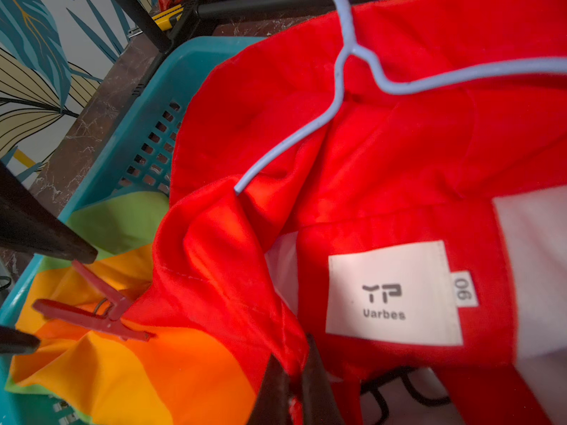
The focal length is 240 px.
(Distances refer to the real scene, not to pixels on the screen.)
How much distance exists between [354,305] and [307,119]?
91mm

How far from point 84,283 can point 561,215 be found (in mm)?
249

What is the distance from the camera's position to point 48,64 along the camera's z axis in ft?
1.630

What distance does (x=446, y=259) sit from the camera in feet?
0.303

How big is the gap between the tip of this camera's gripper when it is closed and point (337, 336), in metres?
0.024

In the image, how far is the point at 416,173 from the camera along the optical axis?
10.7cm

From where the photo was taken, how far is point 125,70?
1.627 ft

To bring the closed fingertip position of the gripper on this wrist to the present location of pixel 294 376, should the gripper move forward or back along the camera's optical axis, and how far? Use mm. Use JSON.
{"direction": "back", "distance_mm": 23}

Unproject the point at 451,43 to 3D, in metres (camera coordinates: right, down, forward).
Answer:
(0.064, -0.060, 0.088)

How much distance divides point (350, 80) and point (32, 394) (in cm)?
24.4

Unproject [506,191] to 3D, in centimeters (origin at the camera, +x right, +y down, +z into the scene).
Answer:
(8.9, -0.8, 9.1)

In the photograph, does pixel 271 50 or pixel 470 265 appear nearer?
pixel 470 265

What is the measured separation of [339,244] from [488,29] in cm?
9.6

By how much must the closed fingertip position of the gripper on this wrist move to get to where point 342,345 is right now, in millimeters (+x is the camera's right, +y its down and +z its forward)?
(22, 6, 11)

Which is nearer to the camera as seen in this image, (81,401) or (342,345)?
(342,345)

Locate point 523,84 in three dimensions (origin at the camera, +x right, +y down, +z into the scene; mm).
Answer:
(90, -45, 85)

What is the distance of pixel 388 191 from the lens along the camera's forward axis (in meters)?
0.112

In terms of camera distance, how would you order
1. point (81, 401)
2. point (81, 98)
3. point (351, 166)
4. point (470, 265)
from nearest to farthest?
point (470, 265) → point (351, 166) → point (81, 401) → point (81, 98)

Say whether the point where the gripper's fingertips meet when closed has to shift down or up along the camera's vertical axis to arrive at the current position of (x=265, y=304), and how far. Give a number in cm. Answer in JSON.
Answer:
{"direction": "up", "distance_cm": 1.9}

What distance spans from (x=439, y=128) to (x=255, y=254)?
0.296 feet

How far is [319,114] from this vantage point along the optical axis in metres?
0.124

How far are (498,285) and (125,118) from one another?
258mm

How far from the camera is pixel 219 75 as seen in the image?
145 mm

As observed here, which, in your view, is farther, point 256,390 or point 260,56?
point 260,56

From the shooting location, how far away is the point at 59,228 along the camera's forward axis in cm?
13.0

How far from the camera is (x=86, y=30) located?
0.526 m

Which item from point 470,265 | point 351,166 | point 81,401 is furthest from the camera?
point 81,401
